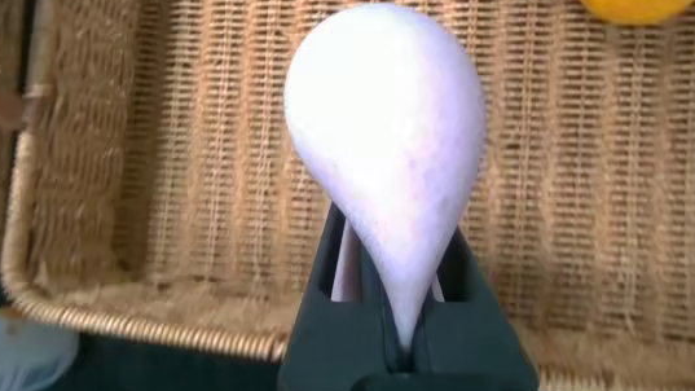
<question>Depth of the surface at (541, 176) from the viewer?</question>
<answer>about 0.222 meters</answer>
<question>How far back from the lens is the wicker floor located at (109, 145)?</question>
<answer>about 0.241 meters</answer>
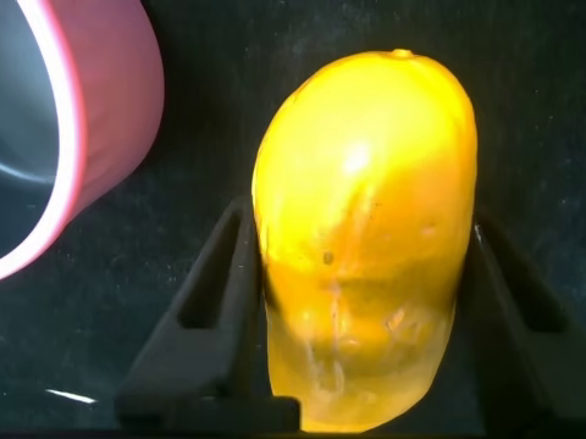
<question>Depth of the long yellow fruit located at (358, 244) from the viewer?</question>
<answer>about 0.090 meters</answer>
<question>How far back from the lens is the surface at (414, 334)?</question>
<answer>about 0.103 meters</answer>
